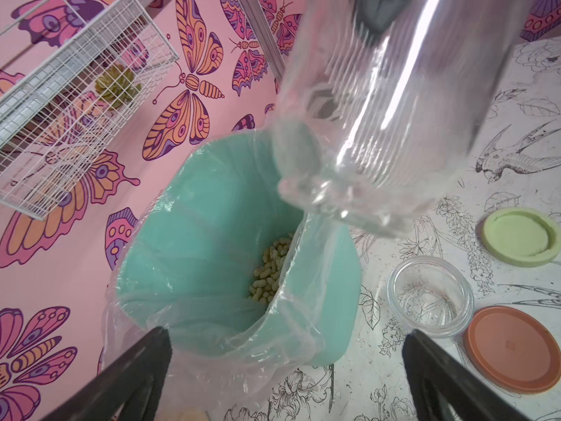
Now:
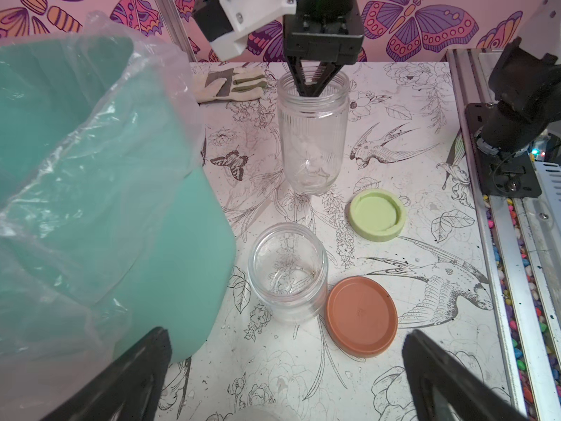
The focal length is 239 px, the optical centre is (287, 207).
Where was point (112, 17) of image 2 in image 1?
[235, 73]
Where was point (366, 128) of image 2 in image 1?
[494, 133]
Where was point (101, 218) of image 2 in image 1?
[322, 281]
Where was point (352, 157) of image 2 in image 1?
[478, 170]
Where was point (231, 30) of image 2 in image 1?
moved
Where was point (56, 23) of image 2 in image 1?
[204, 93]
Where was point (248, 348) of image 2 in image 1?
[385, 362]
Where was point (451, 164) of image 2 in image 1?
out of view
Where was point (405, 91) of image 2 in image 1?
[546, 78]
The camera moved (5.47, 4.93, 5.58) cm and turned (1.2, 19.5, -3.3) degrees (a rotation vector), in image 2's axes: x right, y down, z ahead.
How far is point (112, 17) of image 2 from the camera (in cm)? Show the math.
In image 1: (235, 73)
Lens distortion: small, but non-square pixels can throw off triangulation
Depth ≈ 53.0 cm
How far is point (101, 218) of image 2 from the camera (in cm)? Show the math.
In image 1: (322, 281)
Lens distortion: small
Without the rotation = (322, 281) rotated by (-1.2, -19.5, 3.3) degrees = (235, 287)
Parallax in x = 235 - 101 = 134 px
Pixels from centre = 235 - 287 = -52 px
Depth = (focal length × move right - pixels from centre × move ahead) / parallax = (239 × 5.47 - (-52) × 5.58) / 134 = (1307.33 - (-290.16)) / 134 = 1597.49 / 134 = 11.9 cm
